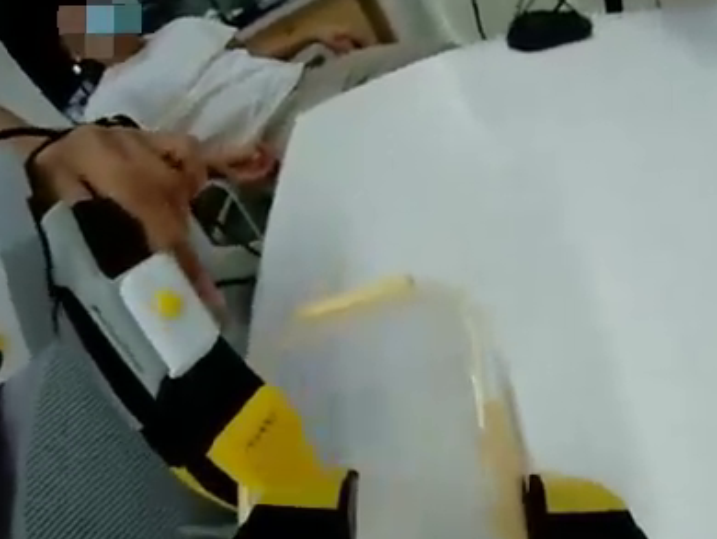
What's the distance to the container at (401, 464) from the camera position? roughly 18.8 cm
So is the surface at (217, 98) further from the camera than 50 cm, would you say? yes
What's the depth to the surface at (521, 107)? roughly 29.7 cm
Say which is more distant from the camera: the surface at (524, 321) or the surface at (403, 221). the surface at (403, 221)
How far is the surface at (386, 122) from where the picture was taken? roughly 37.9 cm
